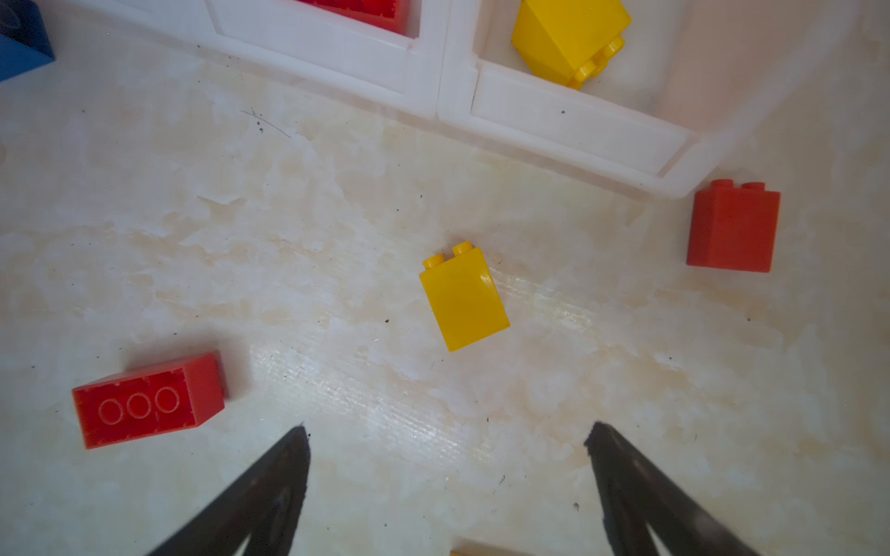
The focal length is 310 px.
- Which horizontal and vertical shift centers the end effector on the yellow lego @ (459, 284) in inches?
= right by 0.3, then up by 0.5
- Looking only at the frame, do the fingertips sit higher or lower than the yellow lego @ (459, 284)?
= lower
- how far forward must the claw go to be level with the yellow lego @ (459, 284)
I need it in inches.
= 2.6
